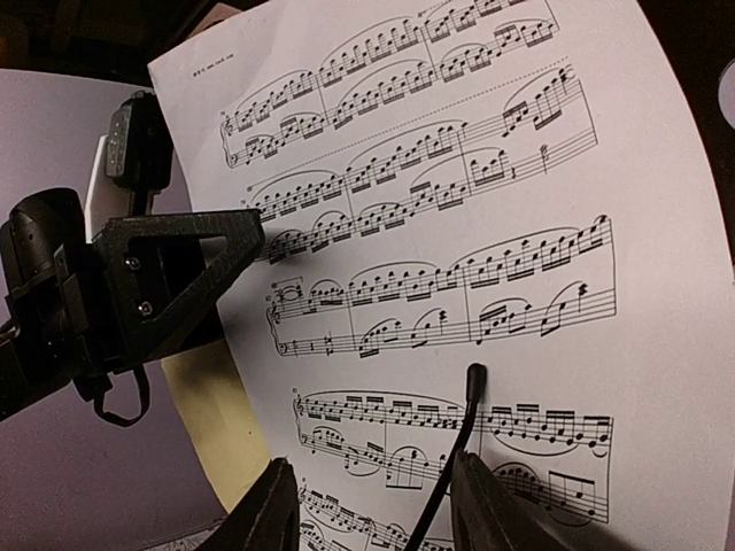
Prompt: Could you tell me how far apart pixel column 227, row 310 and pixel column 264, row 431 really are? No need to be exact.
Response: 67 mm

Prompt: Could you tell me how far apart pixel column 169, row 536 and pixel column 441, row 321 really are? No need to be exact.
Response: 908 mm

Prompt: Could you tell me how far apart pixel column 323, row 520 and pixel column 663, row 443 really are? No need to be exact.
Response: 149 mm

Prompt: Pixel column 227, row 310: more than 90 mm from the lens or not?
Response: Yep

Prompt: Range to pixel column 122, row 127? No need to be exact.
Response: 170 mm

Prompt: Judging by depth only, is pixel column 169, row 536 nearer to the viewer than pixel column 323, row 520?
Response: Nope

